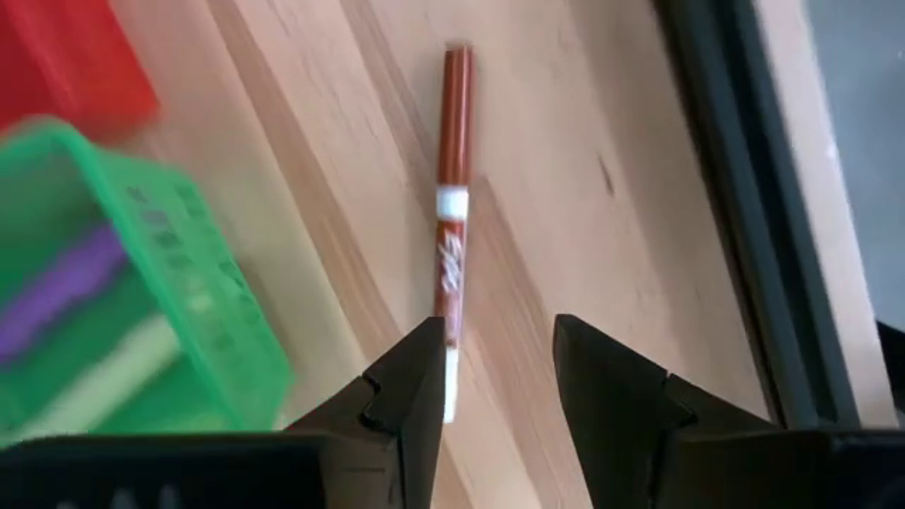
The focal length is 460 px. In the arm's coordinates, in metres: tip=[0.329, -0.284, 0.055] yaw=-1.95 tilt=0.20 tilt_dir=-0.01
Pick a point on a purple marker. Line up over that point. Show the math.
Purple marker: at (82, 269)
Spot straight below the gripper: (501, 275)
Offset right in the image ≈ -0.148 m
Offset up in the image ≈ 0.004 m
Image right, in the arm's axes = (cos(yaw), sin(yaw)) = (cos(-1.95), sin(-1.95)) = (-0.370, -0.929)
Image up, in the arm's axes = (-sin(yaw), cos(yaw)) = (0.929, -0.370)
Move = offset right × image right + offset up × image up = -0.148 × (-0.370, -0.929) + 0.004 × (0.929, -0.370) = (0.058, 0.136) m
Goal = tip + move = (0.329, -0.284) + (0.058, 0.136) = (0.387, -0.148) m
Length of the move = √(0.058² + 0.136²) = 0.148 m
Lined up to begin with (within 0.02 m)? 0.148 ≥ 0.02, so no
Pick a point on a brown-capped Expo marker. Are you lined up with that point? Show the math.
Brown-capped Expo marker: at (454, 176)
Spot straight below the gripper: (501, 275)
Offset right in the image ≈ -0.017 m
Offset up in the image ≈ 0.036 m
Image right, in the arm's axes = (cos(yaw), sin(yaw)) = (cos(-1.95), sin(-1.95)) = (-0.370, -0.929)
Image up, in the arm's axes = (-sin(yaw), cos(yaw)) = (0.929, -0.370)
Move = offset right × image right + offset up × image up = -0.017 × (-0.370, -0.929) + 0.036 × (0.929, -0.370) = (0.040, 0.002) m
Goal = tip + move = (0.329, -0.284) + (0.040, 0.002) = (0.369, -0.282) m
Length of the move = √(0.040² + 0.002²) = 0.040 m
Lined up (within 0.02 m)? 0.040 ≥ 0.02, so no
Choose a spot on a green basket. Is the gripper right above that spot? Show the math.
Green basket: at (130, 188)
Spot straight below the gripper: (501, 275)
Offset right in the image ≈ -0.101 m
Offset up in the image ≈ 0.033 m
Image right, in the arm's axes = (cos(yaw), sin(yaw)) = (cos(-1.95), sin(-1.95)) = (-0.370, -0.929)
Image up, in the arm's axes = (-sin(yaw), cos(yaw)) = (0.929, -0.370)
Move = offset right × image right + offset up × image up = -0.101 × (-0.370, -0.929) + 0.033 × (0.929, -0.370) = (0.068, 0.082) m
Goal = tip + move = (0.329, -0.284) + (0.068, 0.082) = (0.397, -0.202) m
Length of the move = √(0.068² + 0.082²) = 0.107 m
Lined up (within 0.02 m)? 0.107 ≥ 0.02, so no
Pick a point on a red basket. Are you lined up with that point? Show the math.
Red basket: at (74, 78)
Spot straight below the gripper: (501, 275)
Offset right in the image ≈ -0.120 m
Offset up in the image ≈ 0.063 m
Image right, in the arm's axes = (cos(yaw), sin(yaw)) = (cos(-1.95), sin(-1.95)) = (-0.370, -0.929)
Image up, in the arm's axes = (-sin(yaw), cos(yaw)) = (0.929, -0.370)
Move = offset right × image right + offset up × image up = -0.120 × (-0.370, -0.929) + 0.063 × (0.929, -0.370) = (0.103, 0.088) m
Goal = tip + move = (0.329, -0.284) + (0.103, 0.088) = (0.432, -0.196) m
Length of the move = √(0.103² + 0.088²) = 0.135 m
Lined up (within 0.02 m)? 0.135 ≥ 0.02, so no
